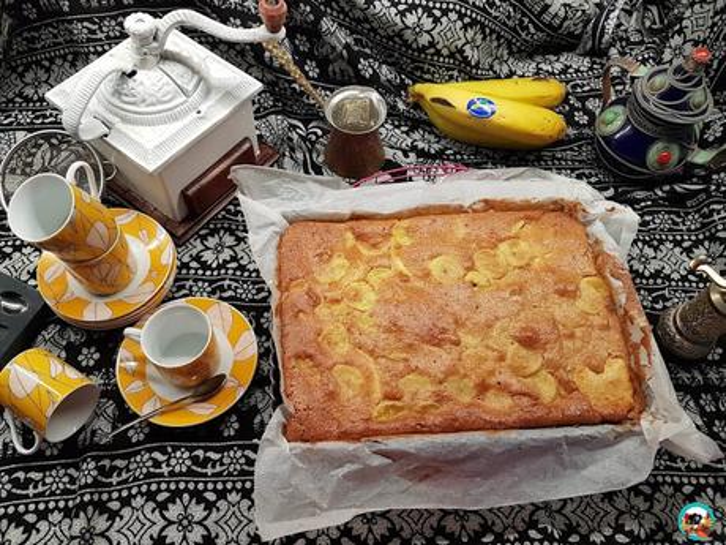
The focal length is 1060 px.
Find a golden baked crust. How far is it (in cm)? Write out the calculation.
Pixel: (453, 326)
Edge pixels: (280, 326), (646, 326)
Apparent span = 646 − 280 = 366 px
True span ≈ 29.8 cm
Distance = focal length × true span ÷ apparent span = 1060 × 29.8 ÷ 366 = 86.3 cm
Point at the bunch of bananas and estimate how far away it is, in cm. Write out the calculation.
Pixel: (496, 111)
Edge pixels: (409, 97), (564, 120)
Apparent span = √((564 − 409)² + (120 − 97)²) = 157 px
True span ≈ 15.2 cm
Distance = focal length × true span ÷ apparent span = 1060 × 15.2 ÷ 157 = 102.6 cm
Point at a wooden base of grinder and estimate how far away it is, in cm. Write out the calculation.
Pixel: (201, 191)
Edge pixels: (149, 215), (278, 155)
Apparent span = √((278 − 149)² + (215 − 155)²) = 142 px
True span ≈ 13.2 cm
Distance = focal length × true span ÷ apparent span = 1060 × 13.2 ÷ 142 = 98.5 cm
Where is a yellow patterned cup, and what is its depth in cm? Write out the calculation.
Pixel: (62, 215)
Edge pixels: (14, 193), (114, 239)
Apparent span = √((114 − 14)² + (239 − 193)²) = 110 px
True span ≈ 8.9 cm
Distance = focal length × true span ÷ apparent span = 1060 × 8.9 ÷ 110 = 85.8 cm
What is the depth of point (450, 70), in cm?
109.9
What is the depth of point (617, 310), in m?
0.879
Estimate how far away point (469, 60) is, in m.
1.091
